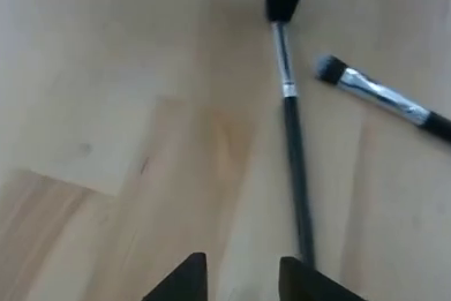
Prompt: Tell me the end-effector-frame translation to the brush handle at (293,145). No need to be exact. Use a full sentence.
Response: Relative to the jaws and in their own frame, the brush handle at (293,145) is 1 inch to the right, 1 inch up and 2 inches forward.

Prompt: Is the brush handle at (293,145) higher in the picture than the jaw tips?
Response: Yes.

